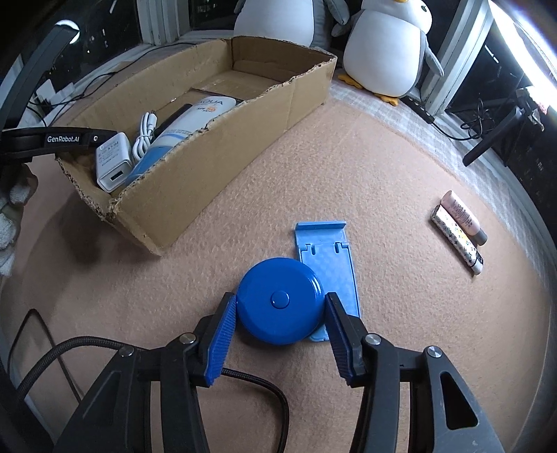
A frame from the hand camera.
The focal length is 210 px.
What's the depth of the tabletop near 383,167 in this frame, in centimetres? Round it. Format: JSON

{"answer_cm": 18}

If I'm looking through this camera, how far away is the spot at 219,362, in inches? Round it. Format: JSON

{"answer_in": 3}

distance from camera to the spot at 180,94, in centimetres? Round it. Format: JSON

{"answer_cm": 20}

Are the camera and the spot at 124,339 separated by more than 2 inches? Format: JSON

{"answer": true}

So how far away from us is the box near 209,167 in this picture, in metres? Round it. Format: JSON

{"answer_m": 0.12}

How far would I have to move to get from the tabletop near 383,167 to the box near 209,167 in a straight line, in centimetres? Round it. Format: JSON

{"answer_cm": 16}

